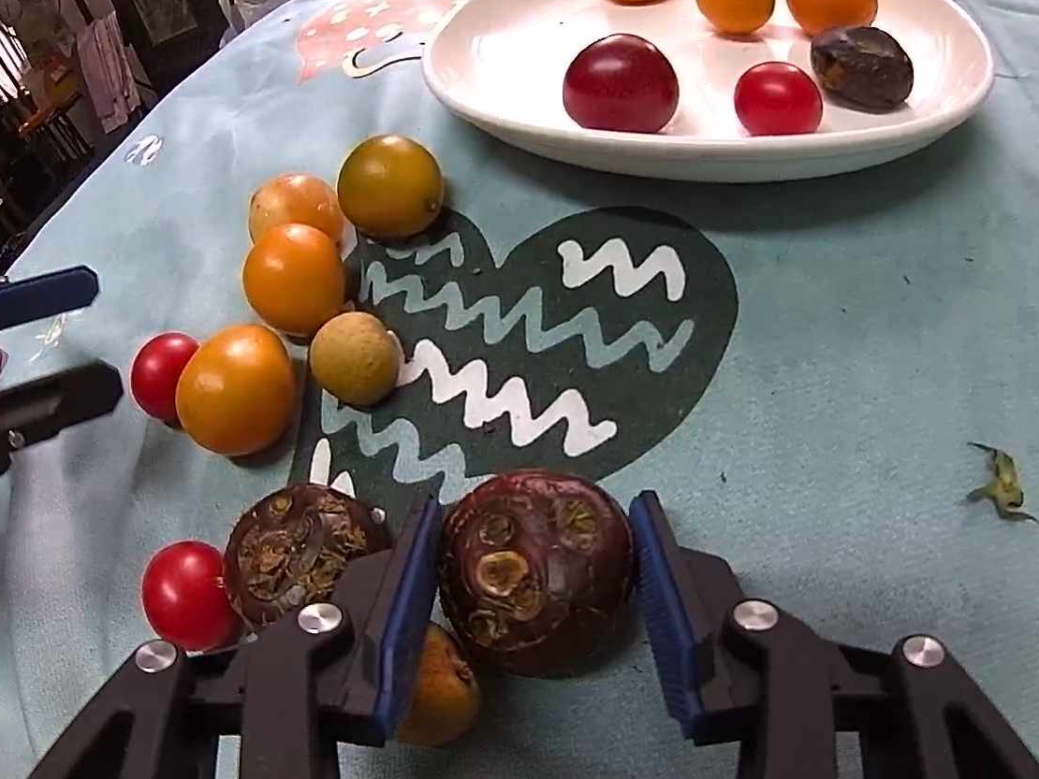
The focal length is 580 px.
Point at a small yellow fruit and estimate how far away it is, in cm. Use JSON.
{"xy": [352, 353], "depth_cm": 15.3}
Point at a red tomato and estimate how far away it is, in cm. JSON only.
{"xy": [185, 607], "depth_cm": 11.5}
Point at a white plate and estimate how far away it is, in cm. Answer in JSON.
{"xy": [498, 53], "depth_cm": 25.8}
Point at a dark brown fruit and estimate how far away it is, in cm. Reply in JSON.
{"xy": [534, 564], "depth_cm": 10.4}
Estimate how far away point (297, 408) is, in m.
0.171
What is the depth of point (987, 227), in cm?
14.4
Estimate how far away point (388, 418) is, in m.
0.160
